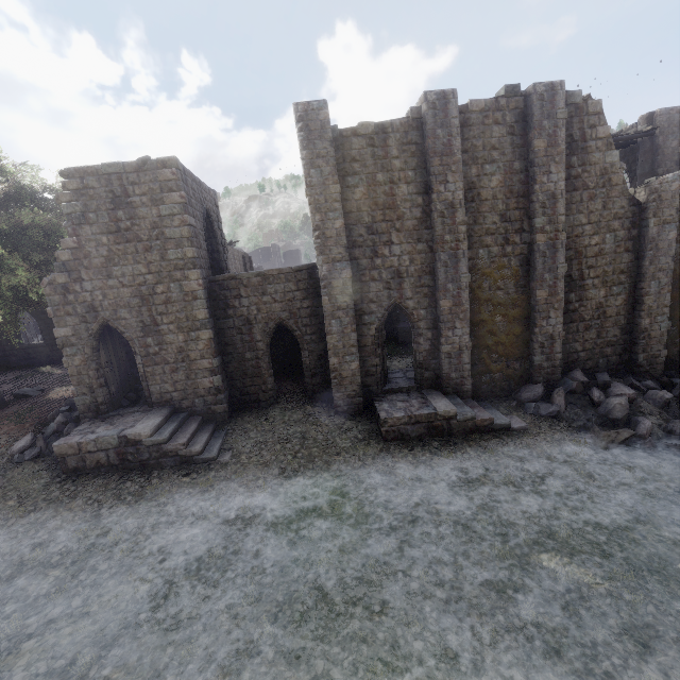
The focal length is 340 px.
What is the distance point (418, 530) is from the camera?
390 inches

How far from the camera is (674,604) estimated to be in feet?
24.9

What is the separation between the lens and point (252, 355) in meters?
15.7

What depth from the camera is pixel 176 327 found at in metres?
14.1

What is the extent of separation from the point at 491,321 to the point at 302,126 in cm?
1124

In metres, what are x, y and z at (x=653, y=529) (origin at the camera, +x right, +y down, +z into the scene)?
(8.79, 5.31, 9.52)

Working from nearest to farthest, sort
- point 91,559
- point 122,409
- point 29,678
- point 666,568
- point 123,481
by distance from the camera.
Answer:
1. point 29,678
2. point 666,568
3. point 91,559
4. point 123,481
5. point 122,409

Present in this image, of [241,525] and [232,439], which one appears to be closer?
[241,525]

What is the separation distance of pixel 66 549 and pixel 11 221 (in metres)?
12.7

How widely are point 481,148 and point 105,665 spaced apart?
19294 mm

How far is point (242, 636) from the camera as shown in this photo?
7492 mm

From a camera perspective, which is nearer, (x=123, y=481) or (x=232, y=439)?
(x=123, y=481)

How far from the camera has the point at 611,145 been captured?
14164 mm

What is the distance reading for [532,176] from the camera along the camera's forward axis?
13930mm

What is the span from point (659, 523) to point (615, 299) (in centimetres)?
981

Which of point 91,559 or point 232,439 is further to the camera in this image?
point 232,439

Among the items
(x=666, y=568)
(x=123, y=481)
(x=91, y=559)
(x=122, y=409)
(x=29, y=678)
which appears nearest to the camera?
(x=29, y=678)

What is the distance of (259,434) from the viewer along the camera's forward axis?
14375 millimetres

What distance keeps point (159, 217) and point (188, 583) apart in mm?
12315

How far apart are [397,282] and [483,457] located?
7715mm

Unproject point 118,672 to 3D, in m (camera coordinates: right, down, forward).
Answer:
(-4.55, 6.82, 6.98)

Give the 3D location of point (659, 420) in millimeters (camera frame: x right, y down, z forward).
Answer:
(12699, 3191, 13523)

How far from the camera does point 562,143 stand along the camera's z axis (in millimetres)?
13625
